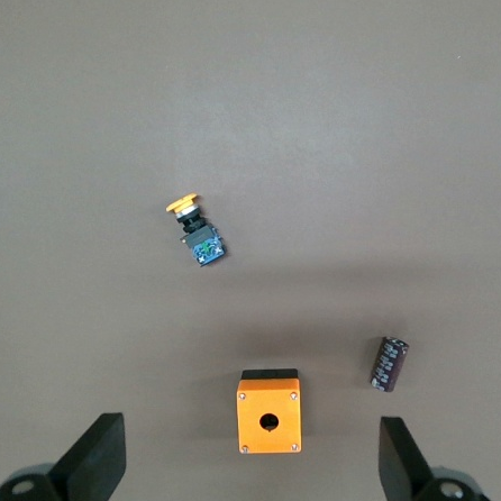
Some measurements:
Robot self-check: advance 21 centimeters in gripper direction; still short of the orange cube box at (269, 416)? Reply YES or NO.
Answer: YES.
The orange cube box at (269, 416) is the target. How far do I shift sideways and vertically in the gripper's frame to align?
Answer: 0.4 centimeters left, then 15.0 centimeters down.
